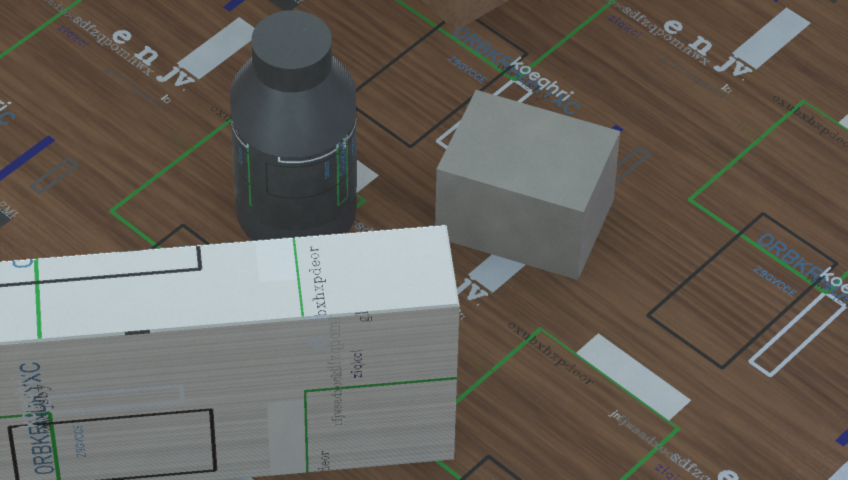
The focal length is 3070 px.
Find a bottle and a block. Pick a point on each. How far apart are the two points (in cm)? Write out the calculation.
Bottle: at (294, 132), depth ≈ 115.1 cm
Block: at (526, 184), depth ≈ 117.4 cm
Offset across the image ≈ 9.0 cm
Depth offset = 117.4 - 115.1 = 2.3 cm
Straight-line distance = sqrt(offset across the image^2 + depth offset^2) = sqrt(9.0^2 + 2.3^2) = 9.3 cm
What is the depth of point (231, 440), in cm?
111.6
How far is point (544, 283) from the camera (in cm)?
119.6
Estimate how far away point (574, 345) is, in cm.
117.7
